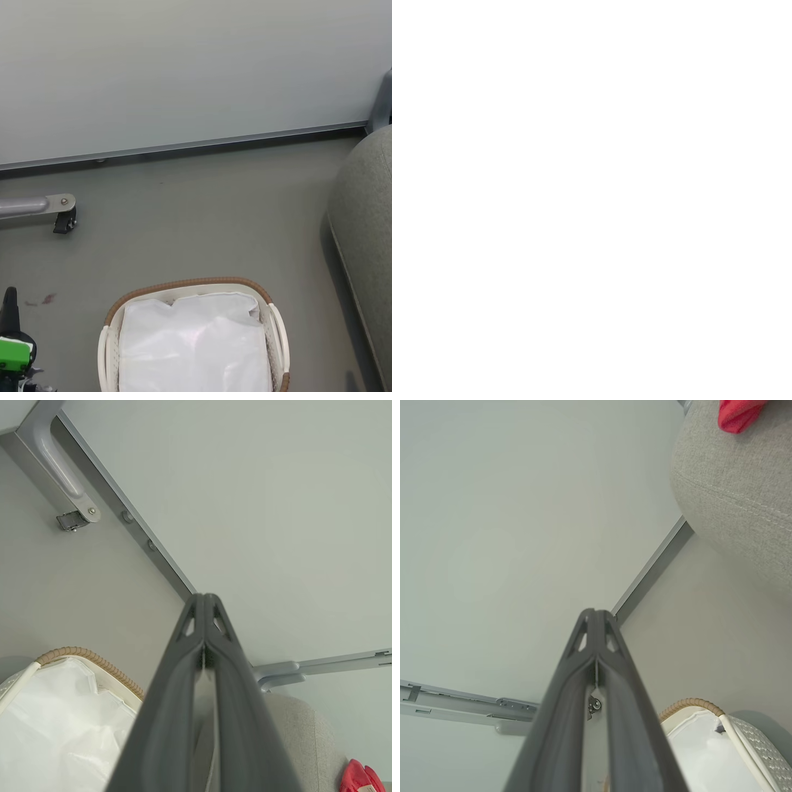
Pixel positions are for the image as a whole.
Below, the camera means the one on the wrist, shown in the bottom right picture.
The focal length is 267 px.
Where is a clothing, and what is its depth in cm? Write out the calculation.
Position in the image: (736, 415)
Opposite edges: (718, 417), (757, 417)
Size in the image = 757 - 718 = 39 px
Actual size ≈ 3.0 cm
Distance from the camera = focal length * actual size / size in the image = 267 * 3.0 / 39 = 20.5 cm
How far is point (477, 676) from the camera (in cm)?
81.2
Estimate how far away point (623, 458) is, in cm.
56.2
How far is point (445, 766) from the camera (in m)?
0.621
